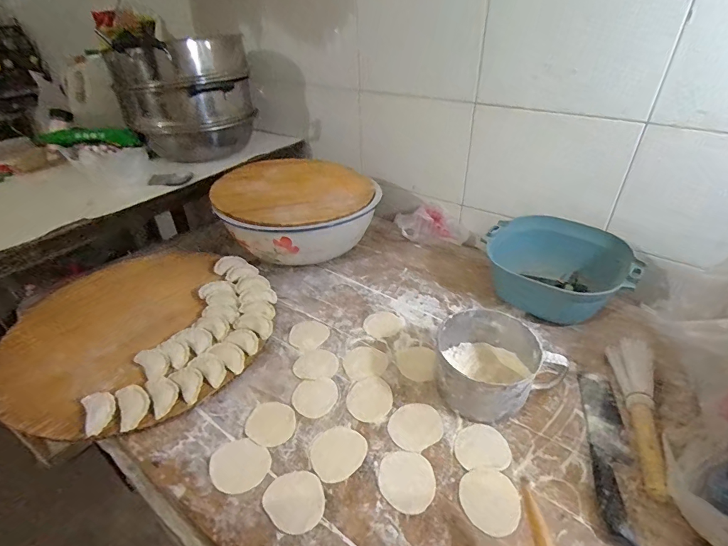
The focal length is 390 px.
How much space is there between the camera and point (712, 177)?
695 millimetres

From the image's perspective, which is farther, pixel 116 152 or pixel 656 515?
pixel 116 152

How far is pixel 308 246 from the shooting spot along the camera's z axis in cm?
80.6

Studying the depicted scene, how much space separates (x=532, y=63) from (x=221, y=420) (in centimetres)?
89.4

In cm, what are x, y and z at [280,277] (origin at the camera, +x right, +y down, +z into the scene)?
(-18.3, 0.9, 85.1)

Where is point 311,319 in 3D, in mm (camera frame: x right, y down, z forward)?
(-98, 86, 730)

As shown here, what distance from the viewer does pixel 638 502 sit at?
46.7 cm

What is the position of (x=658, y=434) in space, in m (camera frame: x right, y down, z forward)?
(0.383, 0.211, 0.508)

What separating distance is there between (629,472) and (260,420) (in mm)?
489

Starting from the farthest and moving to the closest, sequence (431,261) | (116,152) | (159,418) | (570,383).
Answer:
(116,152)
(431,261)
(570,383)
(159,418)

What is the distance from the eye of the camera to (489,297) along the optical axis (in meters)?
0.777

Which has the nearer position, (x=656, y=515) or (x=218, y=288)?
(x=656, y=515)

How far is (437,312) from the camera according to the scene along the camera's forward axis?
743mm

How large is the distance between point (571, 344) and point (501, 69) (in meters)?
0.586

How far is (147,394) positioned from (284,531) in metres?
0.277

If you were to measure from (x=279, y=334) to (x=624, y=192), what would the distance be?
72.7 centimetres

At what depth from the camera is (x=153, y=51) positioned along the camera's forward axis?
2.784 ft

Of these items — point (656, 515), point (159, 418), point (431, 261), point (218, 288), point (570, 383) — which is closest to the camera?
point (656, 515)

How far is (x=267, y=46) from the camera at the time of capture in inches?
44.75

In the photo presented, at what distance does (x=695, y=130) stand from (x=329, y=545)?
0.863 m

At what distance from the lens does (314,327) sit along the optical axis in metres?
0.710

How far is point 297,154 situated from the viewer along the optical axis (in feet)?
3.876

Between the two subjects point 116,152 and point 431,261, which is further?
point 116,152
